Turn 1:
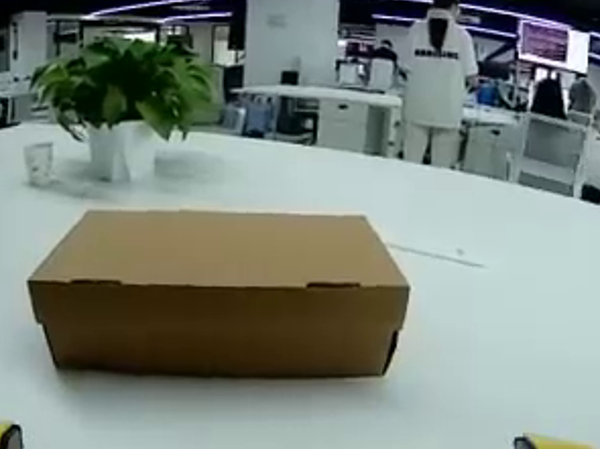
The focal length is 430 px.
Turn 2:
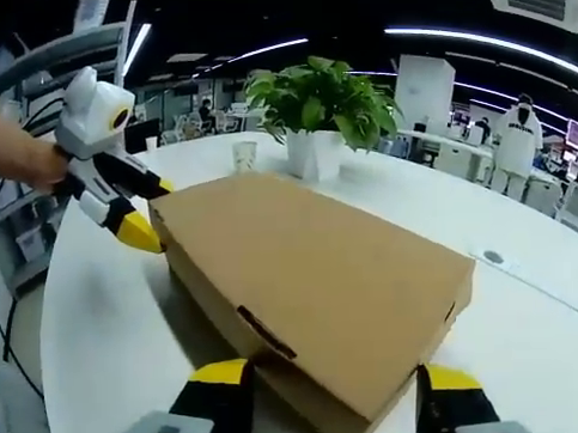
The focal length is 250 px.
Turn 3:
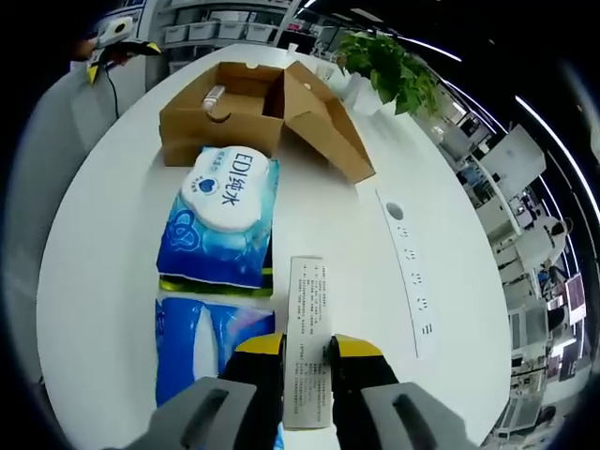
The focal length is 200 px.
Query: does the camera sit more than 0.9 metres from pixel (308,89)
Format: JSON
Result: {"value": false}
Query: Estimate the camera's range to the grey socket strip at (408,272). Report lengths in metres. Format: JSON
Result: {"value_m": 0.28}
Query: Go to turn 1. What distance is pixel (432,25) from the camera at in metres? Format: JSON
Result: {"value_m": 2.62}
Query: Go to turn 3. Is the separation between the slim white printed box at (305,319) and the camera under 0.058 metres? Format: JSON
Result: {"value": false}
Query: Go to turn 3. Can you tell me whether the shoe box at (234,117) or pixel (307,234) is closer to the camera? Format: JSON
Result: {"value": "shoe box at (234,117)"}
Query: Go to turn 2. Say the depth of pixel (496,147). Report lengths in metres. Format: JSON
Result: {"value_m": 1.91}
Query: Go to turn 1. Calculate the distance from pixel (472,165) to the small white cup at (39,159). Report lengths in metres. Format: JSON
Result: {"value_m": 2.92}
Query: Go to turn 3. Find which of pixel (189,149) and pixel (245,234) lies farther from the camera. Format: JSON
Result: {"value": "pixel (189,149)"}
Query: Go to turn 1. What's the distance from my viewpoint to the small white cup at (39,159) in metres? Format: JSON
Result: {"value_m": 0.79}
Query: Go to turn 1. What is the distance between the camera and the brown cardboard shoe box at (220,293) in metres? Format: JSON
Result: {"value_m": 0.30}
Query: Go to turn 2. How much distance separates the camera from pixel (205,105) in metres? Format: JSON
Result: {"value_m": 6.10}
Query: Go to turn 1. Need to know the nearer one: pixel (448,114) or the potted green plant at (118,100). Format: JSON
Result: {"value": "potted green plant at (118,100)"}
